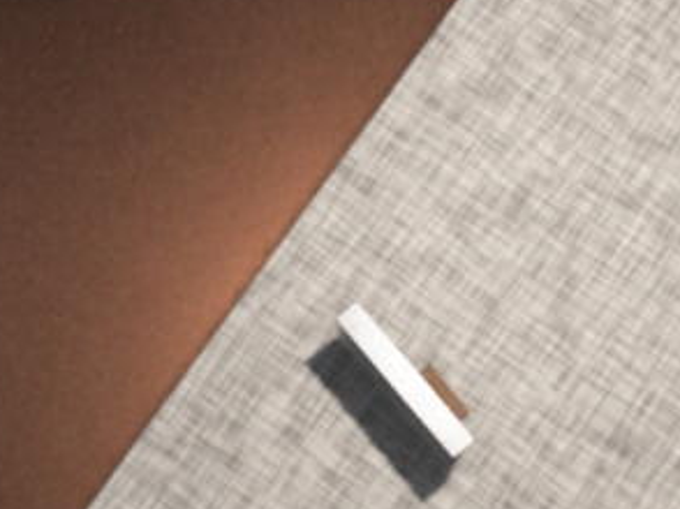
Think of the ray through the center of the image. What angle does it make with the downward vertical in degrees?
13 degrees.
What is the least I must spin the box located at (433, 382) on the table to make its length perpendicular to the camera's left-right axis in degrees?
36 degrees.
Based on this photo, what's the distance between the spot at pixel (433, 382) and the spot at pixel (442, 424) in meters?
0.098 m.
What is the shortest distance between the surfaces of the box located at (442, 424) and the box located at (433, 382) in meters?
0.008 m.
